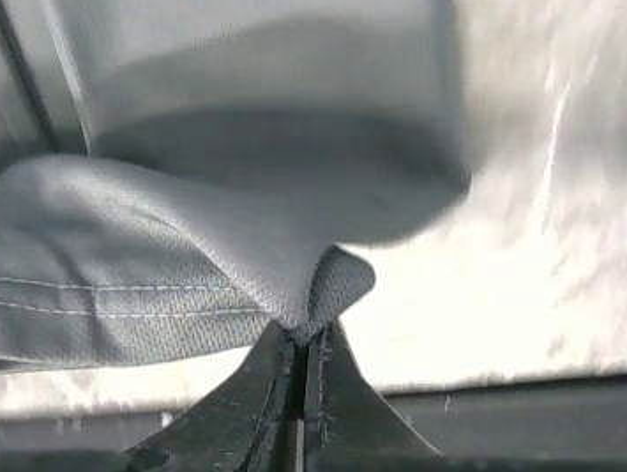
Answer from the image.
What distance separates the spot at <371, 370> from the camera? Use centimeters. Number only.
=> 23.3
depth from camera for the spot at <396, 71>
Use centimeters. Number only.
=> 17.0
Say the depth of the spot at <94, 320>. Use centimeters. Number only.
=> 16.2
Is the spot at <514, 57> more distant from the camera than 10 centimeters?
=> yes
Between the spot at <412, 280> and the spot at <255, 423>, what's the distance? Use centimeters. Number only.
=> 12.4
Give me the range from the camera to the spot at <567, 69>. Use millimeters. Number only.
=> 159
